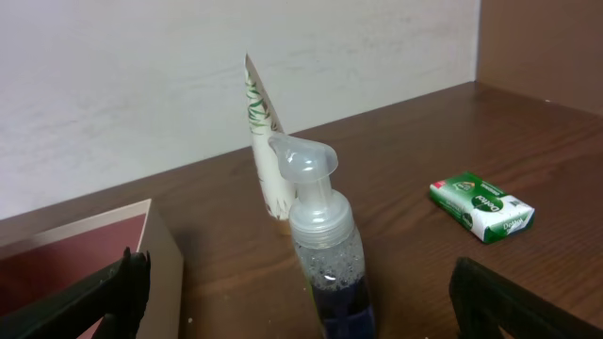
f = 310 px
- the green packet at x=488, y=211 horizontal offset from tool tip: right by 186 mm
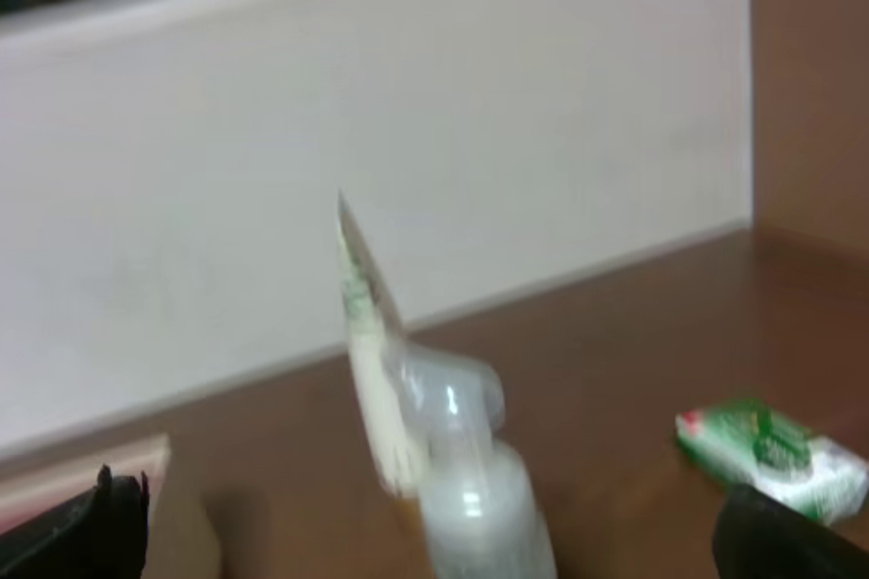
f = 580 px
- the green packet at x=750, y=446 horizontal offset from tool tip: right by 185 mm
